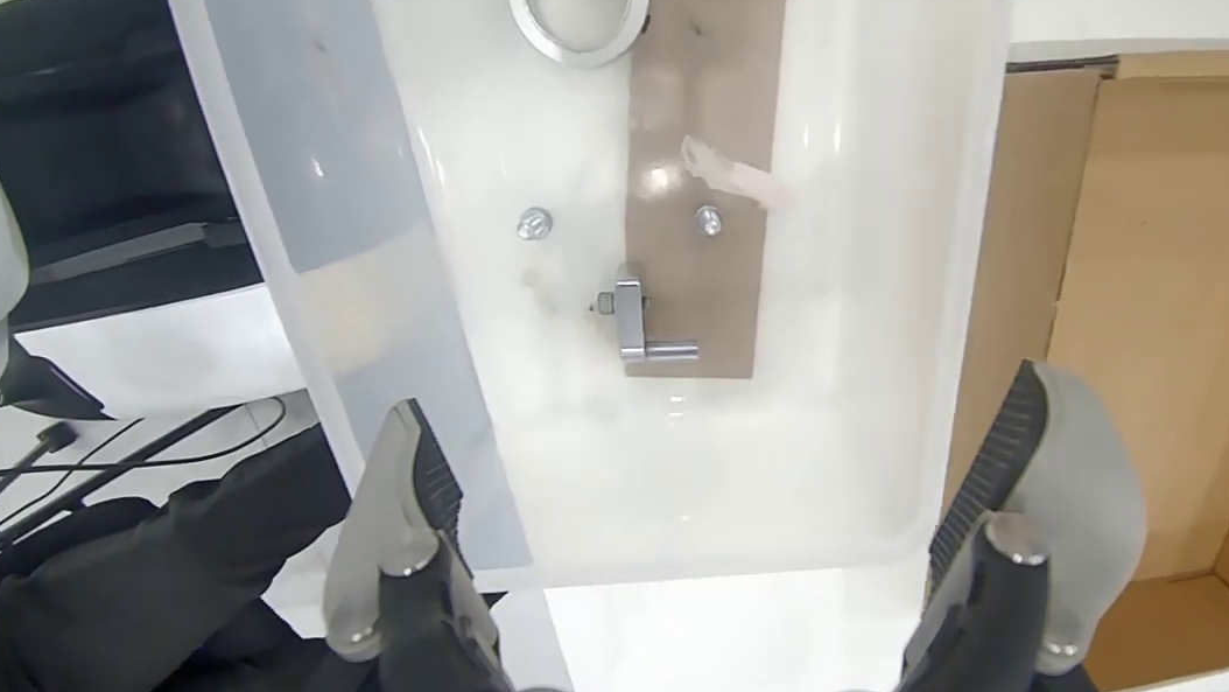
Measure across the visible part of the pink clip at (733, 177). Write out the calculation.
Actual size ~ 4.8 cm
Edge pixels: (681, 154), (785, 201)
Size in the image = sqrt((785 - 681)**2 + (201 - 154)**2) = 114 px
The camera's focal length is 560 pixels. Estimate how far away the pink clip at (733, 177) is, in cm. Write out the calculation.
Depth = focal length * actual size / size in the image = 560 * 4.8 / 114 = 23.6 cm
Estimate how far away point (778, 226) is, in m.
0.24
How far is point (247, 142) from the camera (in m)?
0.13
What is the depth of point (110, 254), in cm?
53.8
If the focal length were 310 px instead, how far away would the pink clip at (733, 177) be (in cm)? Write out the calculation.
Depth = focal length * actual size / size in the image = 310 * 4.8 / 114 = 13.1 cm
